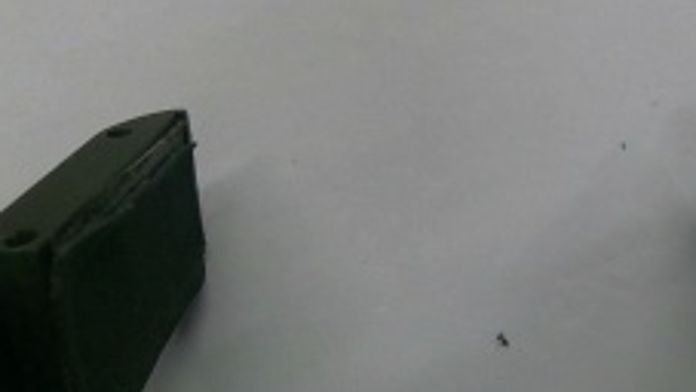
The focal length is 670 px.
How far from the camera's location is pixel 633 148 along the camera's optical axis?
4.21 inches

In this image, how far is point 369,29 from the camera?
12.0 cm

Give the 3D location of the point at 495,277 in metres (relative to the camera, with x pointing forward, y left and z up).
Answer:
(0.101, -0.023, -0.012)

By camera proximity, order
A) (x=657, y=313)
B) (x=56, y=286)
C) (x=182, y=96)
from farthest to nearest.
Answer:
(x=182, y=96), (x=657, y=313), (x=56, y=286)

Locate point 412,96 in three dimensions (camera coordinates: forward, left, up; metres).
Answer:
(0.114, -0.011, 0.017)

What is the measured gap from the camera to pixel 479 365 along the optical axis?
0.318ft

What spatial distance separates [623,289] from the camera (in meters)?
0.099

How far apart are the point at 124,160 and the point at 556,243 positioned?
0.064 meters

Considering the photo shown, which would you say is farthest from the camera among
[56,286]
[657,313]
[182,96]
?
[182,96]

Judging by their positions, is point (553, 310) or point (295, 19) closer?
point (553, 310)

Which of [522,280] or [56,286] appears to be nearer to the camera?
[56,286]

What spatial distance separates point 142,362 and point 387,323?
0.036 meters

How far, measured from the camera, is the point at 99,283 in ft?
0.234

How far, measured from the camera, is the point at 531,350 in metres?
0.097

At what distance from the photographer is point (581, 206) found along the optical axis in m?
0.104

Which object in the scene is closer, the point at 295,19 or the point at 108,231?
the point at 108,231

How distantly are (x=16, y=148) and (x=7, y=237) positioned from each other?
0.056m

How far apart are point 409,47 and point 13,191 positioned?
0.069 metres

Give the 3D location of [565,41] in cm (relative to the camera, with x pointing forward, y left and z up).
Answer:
(11.6, -3.9, 2.8)

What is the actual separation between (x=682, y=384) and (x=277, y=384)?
2.31 inches

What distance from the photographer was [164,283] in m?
0.086

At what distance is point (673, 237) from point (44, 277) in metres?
0.087

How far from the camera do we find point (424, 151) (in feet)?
0.361
